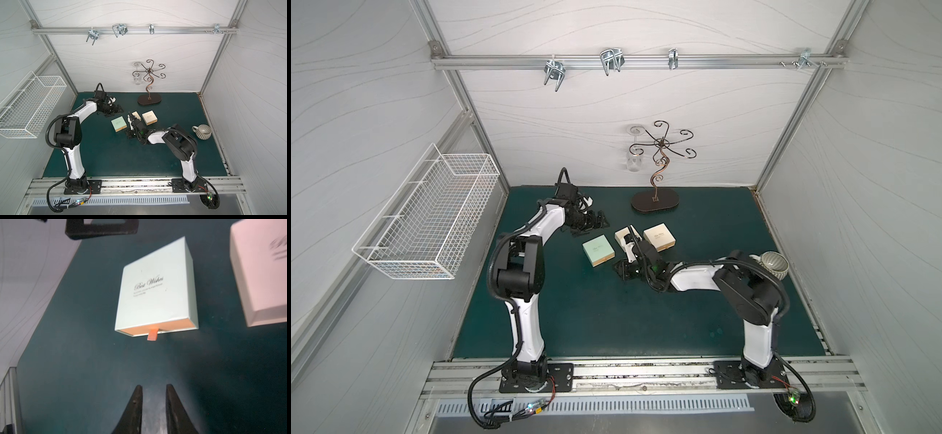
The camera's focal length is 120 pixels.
In the wrist camera image, the vertical offset of the cream box at pixel (278, 264) from the gripper's pointing line is 8.5 cm up.
The mint-green drawer box at pixel (156, 286) lies roughly 9.9 cm from the fingertips.
Compared with the jaws, the cream box at pixel (278, 264) is off to the right.
Counting only the direction the gripper points, the cream box at pixel (278, 264) is ahead of the jaw tips by 3.1 cm.
